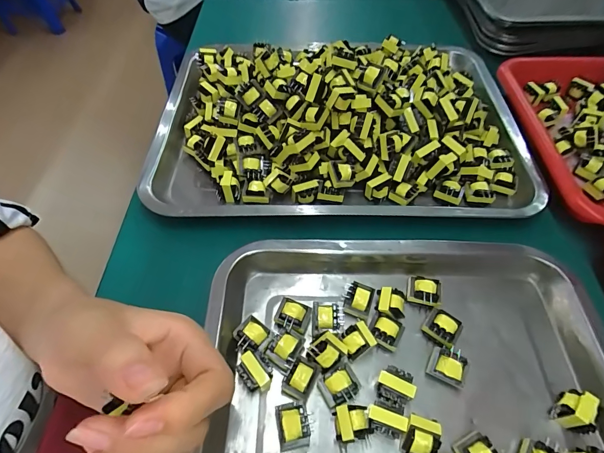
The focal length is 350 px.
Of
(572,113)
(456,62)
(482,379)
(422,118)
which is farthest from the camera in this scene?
(456,62)

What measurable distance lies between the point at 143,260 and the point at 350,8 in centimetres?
53.0

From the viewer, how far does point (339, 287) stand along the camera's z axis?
0.29m

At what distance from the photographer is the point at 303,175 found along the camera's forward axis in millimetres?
330

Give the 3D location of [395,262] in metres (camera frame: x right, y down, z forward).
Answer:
(0.078, 0.030, 0.291)

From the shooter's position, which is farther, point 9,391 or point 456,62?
point 456,62

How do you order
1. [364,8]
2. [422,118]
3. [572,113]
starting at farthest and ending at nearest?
1. [364,8]
2. [572,113]
3. [422,118]

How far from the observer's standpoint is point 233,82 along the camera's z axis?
368 millimetres

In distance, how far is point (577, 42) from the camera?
459 mm

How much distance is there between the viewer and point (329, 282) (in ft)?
0.97

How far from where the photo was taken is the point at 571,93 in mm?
422

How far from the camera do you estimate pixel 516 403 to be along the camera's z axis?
24.4 cm

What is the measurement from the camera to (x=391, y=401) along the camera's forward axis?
22.9 cm

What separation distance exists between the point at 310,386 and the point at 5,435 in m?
0.19

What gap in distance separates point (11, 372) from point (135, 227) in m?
0.13

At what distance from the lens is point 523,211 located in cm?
31.7

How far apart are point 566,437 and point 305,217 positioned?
24.1cm

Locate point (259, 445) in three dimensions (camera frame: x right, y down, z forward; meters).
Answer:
(-0.028, 0.142, 0.229)

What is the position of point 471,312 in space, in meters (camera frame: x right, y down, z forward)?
(0.131, 0.066, 0.270)

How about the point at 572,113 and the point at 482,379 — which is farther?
the point at 572,113

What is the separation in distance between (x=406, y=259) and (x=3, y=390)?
29.4cm

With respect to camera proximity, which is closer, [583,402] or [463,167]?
[583,402]

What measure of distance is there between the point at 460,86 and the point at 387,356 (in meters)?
0.31
